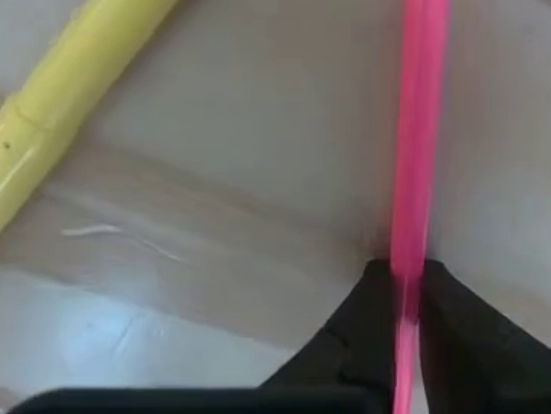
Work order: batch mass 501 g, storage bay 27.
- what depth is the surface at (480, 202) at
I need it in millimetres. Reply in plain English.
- I'd estimate 97 millimetres.
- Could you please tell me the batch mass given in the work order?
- 501 g
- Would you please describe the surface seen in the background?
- It is a pale, slightly shiny surface with beige and greyish areas and a few light marks.
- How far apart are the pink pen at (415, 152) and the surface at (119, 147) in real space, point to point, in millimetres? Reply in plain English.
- Roughly 55 millimetres in a straight line.
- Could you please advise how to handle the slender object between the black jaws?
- Hold it gently but securely, as it is thin and could slip or bend.
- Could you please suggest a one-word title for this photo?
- Gripping
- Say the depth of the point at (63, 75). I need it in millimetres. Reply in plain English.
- The camera is 86 millimetres from the point at (63, 75).
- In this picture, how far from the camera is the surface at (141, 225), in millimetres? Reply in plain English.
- Looks like 104 millimetres.
